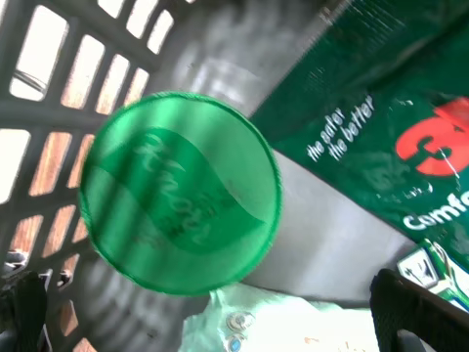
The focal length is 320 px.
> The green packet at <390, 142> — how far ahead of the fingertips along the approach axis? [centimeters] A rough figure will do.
About 8 cm.
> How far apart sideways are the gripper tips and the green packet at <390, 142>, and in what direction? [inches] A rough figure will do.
Just about 4 in to the right.
